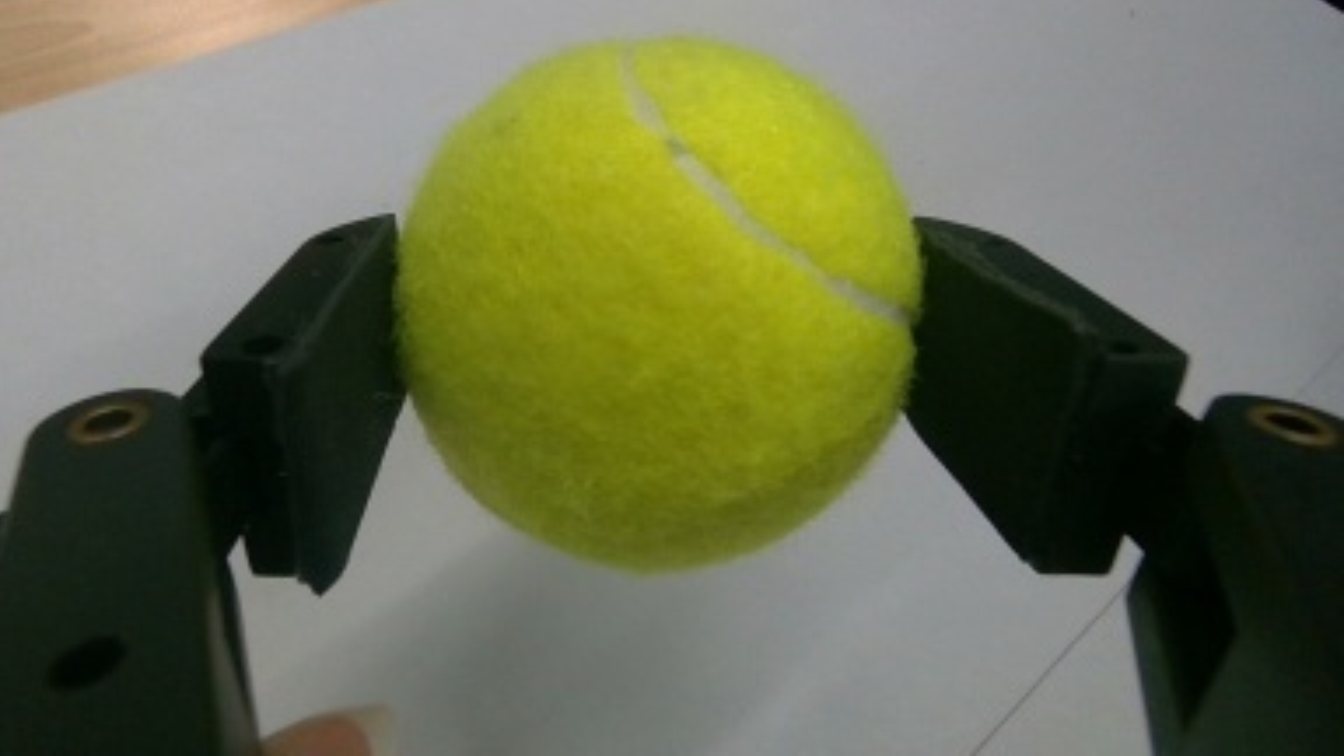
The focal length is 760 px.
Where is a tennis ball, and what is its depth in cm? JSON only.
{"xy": [659, 278], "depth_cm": 8.1}
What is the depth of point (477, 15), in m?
0.289
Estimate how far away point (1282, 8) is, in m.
0.374
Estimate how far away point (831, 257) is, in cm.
8.5
